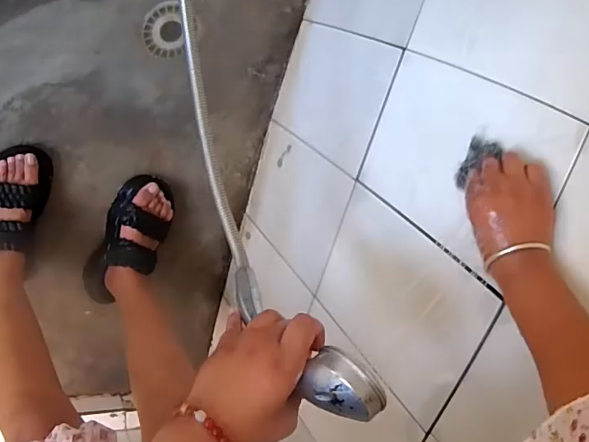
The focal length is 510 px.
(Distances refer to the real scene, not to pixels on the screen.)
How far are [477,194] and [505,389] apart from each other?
0.213m

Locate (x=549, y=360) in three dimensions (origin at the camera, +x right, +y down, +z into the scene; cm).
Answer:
(20.6, 10.7, 36.1)

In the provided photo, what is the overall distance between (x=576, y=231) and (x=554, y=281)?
0.190 feet

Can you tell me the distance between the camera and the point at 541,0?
1.532 ft

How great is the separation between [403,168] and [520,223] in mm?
230

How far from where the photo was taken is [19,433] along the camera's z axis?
1.686 ft

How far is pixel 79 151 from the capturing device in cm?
85.7

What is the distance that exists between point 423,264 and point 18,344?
0.535 metres

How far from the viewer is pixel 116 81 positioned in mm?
829

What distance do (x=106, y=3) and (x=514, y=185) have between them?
27.16 inches

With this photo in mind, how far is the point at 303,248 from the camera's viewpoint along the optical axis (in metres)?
0.837

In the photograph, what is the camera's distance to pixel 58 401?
22.72 inches

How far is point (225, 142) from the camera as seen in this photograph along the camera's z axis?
99.2 centimetres

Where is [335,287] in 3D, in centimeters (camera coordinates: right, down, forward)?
(6.1, 9.8, 75.0)

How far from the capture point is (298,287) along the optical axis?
0.844 meters

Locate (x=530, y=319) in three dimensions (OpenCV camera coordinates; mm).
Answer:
(198, 77, 388)

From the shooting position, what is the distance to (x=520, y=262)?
421 millimetres
